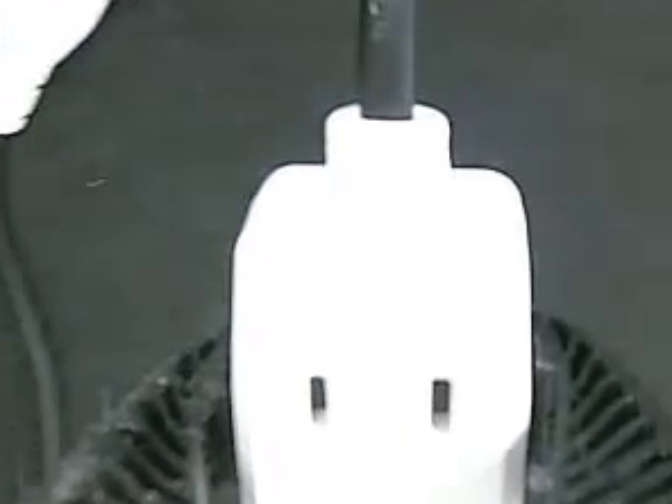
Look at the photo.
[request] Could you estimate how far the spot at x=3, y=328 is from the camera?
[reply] around 0.232m
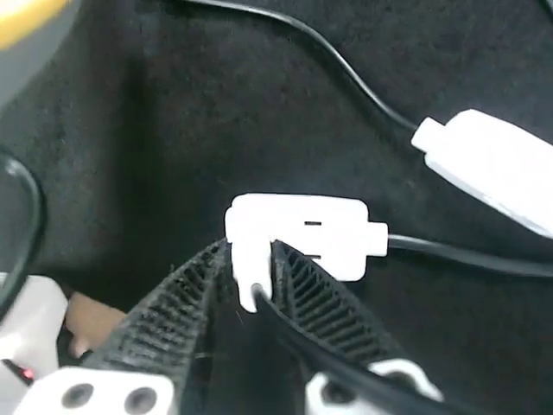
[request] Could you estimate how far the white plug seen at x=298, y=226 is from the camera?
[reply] around 0.133m
